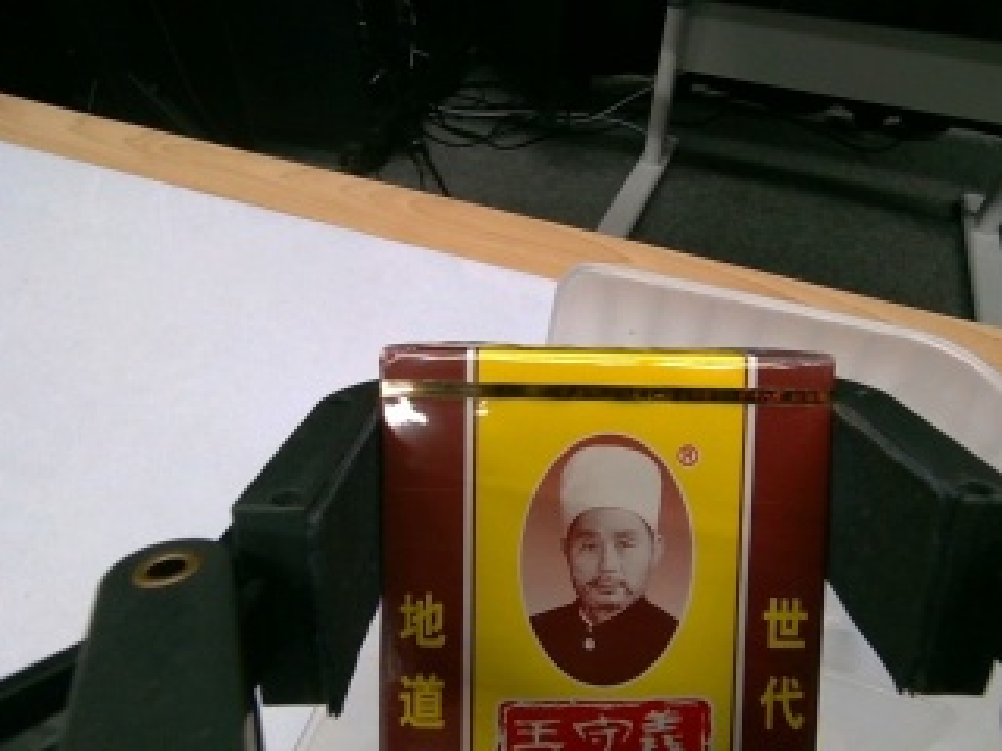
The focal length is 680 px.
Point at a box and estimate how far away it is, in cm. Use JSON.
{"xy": [602, 477], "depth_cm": 7.8}
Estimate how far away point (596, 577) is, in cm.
7.8
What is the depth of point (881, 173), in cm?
172.6
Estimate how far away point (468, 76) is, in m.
2.001
